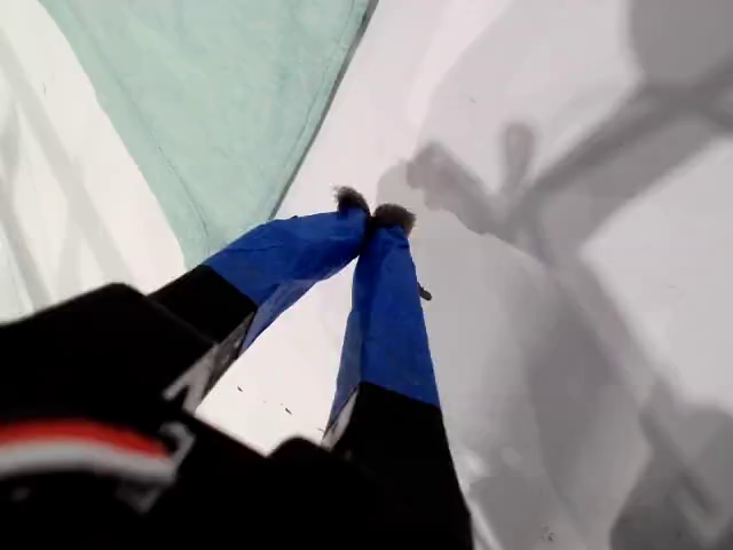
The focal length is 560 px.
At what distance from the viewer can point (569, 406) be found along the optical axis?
183 mm

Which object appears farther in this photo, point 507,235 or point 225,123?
point 225,123

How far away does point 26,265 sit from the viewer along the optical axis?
0.536 m

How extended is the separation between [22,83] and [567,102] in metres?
0.439

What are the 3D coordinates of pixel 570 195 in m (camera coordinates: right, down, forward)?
(0.061, -0.023, 0.166)

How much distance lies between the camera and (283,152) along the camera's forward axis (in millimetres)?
240

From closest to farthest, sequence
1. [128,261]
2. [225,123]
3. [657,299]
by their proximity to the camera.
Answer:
[657,299] < [225,123] < [128,261]

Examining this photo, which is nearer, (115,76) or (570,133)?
(570,133)

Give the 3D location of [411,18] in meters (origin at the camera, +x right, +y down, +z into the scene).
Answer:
(0.016, -0.084, 0.185)

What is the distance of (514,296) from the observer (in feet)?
0.611

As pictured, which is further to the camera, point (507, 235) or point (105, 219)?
point (105, 219)

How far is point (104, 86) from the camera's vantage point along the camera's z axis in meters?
0.336

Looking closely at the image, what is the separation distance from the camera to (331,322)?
0.249 meters

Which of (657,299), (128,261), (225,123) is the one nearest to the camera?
(657,299)

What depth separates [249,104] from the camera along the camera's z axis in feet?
0.802

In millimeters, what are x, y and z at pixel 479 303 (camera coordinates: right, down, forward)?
(41, 10, 196)

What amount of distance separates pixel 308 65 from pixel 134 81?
142 millimetres

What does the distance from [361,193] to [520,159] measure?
0.068m

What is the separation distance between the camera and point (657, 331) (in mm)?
160

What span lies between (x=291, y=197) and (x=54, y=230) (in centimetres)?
31.1

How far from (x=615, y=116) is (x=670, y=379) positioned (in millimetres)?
75

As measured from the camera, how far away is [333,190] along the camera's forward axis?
229 mm

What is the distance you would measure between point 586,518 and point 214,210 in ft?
0.698
